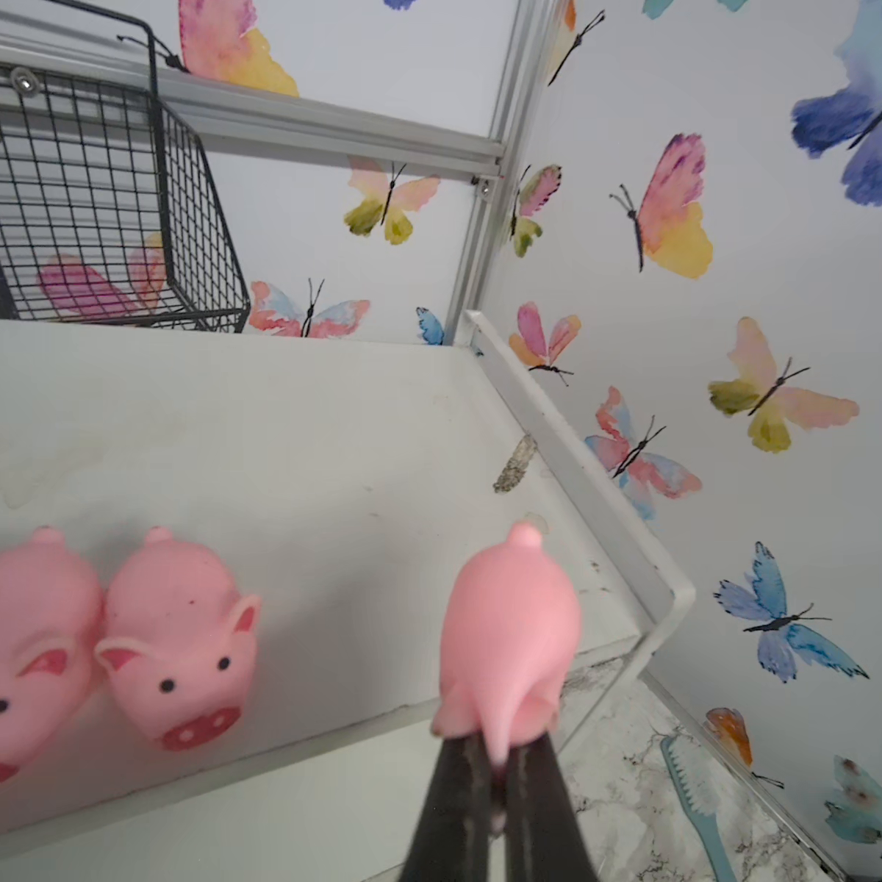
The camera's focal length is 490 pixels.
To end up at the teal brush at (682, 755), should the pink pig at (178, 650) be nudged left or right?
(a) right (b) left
a
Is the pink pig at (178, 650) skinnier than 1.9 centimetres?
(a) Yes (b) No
b
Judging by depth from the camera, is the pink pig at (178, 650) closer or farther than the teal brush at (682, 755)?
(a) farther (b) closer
b
